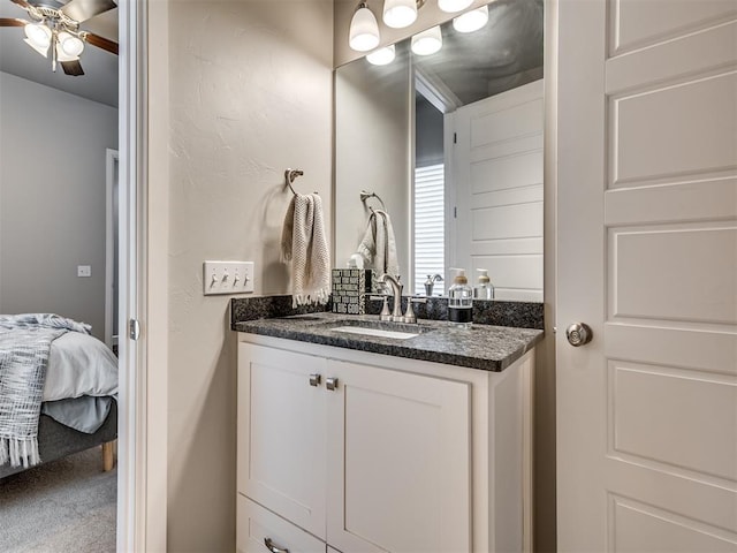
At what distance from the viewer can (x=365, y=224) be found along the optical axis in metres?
1.82

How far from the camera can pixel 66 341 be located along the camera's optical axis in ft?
6.70

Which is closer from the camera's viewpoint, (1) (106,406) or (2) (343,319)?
(2) (343,319)

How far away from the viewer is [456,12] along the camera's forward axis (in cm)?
149

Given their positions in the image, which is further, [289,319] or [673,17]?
[289,319]

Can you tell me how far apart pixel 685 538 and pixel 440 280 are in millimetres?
1008

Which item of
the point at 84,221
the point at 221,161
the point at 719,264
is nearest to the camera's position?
the point at 719,264

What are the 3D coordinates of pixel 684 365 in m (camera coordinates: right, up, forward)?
(0.79, -0.22, 1.00)

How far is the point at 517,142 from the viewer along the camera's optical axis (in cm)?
139

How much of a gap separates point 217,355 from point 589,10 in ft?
5.18

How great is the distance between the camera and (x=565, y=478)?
1.18 metres

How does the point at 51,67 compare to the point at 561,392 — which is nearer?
the point at 561,392

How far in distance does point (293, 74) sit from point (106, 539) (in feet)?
6.63

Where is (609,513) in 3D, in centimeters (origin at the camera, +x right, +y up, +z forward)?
(67, -65, 111)

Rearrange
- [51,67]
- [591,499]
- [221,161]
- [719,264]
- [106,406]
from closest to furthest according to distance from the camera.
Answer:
[719,264] → [591,499] → [221,161] → [106,406] → [51,67]

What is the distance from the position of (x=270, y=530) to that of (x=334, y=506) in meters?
0.33

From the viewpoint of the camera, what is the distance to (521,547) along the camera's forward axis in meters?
1.15

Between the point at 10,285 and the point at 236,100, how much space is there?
3.26 metres

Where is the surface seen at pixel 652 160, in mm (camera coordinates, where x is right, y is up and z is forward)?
(737, 301, 1041)

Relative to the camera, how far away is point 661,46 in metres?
1.02

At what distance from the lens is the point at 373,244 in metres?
1.80

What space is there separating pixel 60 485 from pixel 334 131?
7.17 feet

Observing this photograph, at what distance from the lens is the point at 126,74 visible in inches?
48.8
